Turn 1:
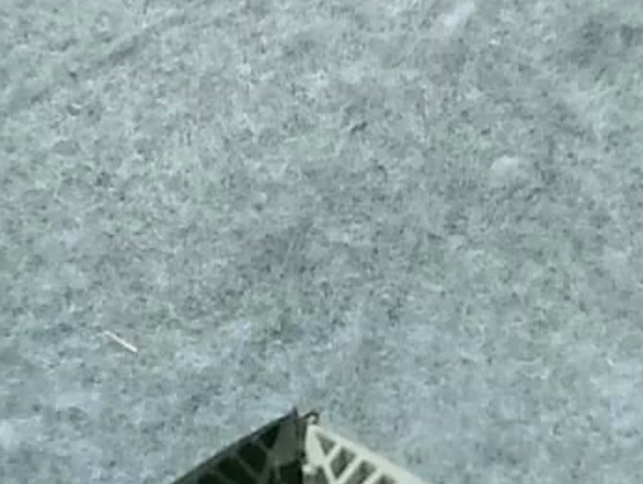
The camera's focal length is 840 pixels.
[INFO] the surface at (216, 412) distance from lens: 5.4 inches
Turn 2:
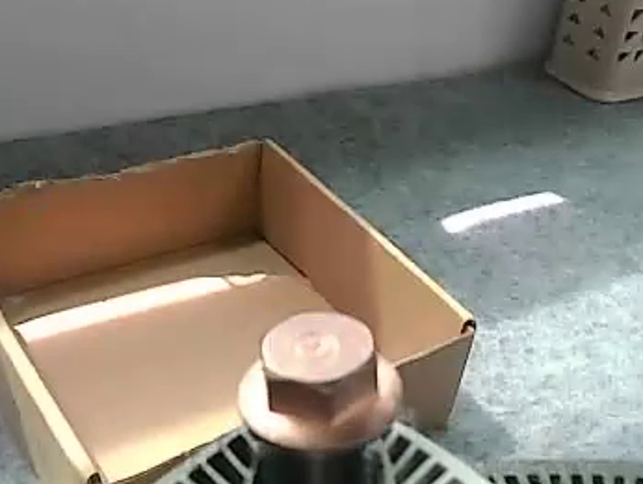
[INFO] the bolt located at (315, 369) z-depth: 3.9 inches
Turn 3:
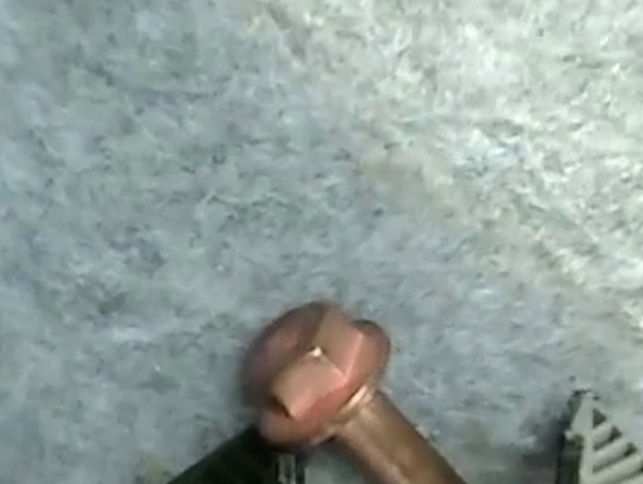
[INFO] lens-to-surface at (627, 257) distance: 4.4 inches
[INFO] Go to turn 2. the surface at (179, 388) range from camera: 13.1 inches
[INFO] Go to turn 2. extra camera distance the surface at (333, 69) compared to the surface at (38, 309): 8.3 inches
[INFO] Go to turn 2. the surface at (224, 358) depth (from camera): 13.8 inches
